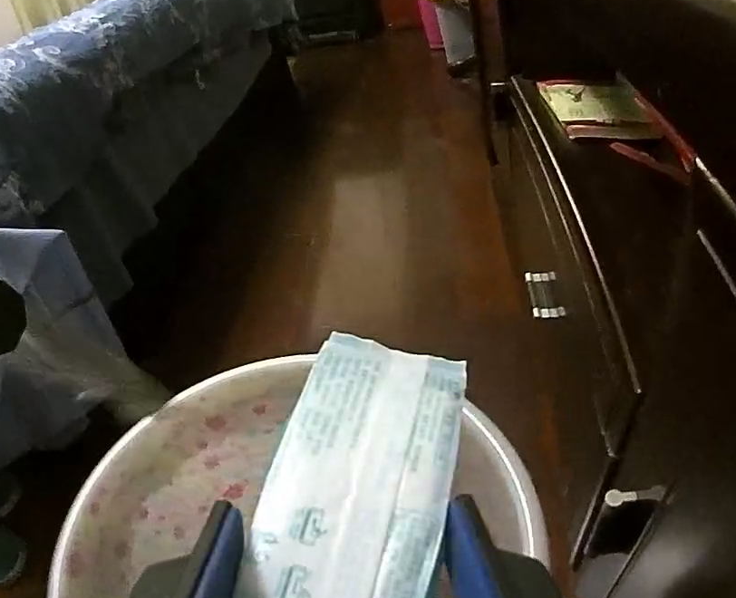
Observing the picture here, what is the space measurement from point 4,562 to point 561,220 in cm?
85.1

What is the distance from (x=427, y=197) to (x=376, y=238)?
0.598 ft

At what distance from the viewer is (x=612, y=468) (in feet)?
1.17

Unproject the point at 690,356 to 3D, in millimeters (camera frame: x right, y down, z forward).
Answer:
(144, 21, 218)

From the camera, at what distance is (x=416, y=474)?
120 mm

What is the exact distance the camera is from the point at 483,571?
0.09m

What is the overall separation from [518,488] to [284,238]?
1.06 meters

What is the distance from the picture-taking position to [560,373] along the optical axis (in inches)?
24.04

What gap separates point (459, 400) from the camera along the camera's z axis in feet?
0.45

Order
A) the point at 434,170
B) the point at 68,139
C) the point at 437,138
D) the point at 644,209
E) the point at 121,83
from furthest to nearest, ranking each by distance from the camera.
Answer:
1. the point at 437,138
2. the point at 434,170
3. the point at 121,83
4. the point at 68,139
5. the point at 644,209

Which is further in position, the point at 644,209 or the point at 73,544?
the point at 644,209

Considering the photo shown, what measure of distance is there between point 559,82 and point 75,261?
642 mm

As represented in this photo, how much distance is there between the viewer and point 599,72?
71.3 cm

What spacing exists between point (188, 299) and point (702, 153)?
1.05 meters

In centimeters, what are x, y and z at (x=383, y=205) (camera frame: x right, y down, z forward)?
(3.7, -21.5, 126.1)

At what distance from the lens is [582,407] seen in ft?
1.56

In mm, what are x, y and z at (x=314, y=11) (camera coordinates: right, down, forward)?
(-234, -1370, 2379)

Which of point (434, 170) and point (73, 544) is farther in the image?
point (434, 170)

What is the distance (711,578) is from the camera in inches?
7.07

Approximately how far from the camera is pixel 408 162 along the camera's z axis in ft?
4.61

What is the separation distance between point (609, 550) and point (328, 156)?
1350 mm

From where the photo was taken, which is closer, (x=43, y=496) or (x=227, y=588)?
(x=227, y=588)

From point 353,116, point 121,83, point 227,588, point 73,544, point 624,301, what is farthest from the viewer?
point 353,116
